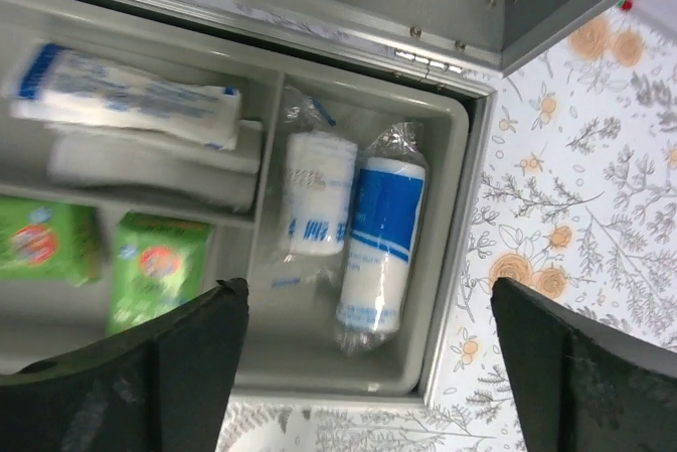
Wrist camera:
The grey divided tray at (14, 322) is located 16 centimetres from the end effector's fingertips.
